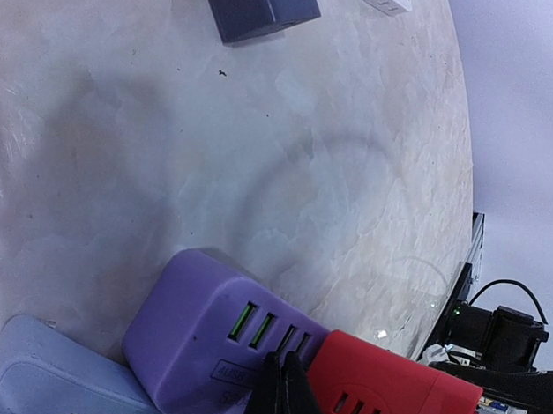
What depth would a depth sensor at the camera report for point column 48, row 74?
[A] 6.5cm
[B] 3.2cm
[C] 13.0cm

A

I'd like the distance from the camera to the red plug at column 390, row 389.
[A] 14.6cm
[B] 8.4cm

B

Which one is more in the foreground, the purple socket at column 196, row 341 or point column 539, row 236?
[A] point column 539, row 236
[B] the purple socket at column 196, row 341

B

Which sits in front relative to the camera, point column 287, row 381 or point column 345, row 188?
[A] point column 287, row 381
[B] point column 345, row 188

A

Say how far the purple socket at column 196, row 341 is from the red plug at column 390, row 389.
[A] 6.3cm
[B] 8.8cm
[C] 12.4cm

A

Which is farther from the spot the photo was taken from, point column 438, row 272 or point column 83, row 58?
[A] point column 438, row 272
[B] point column 83, row 58

A

Distance from the dark block at column 262, row 13 to point column 438, row 272?
[A] 47.4cm
[B] 33.6cm

B

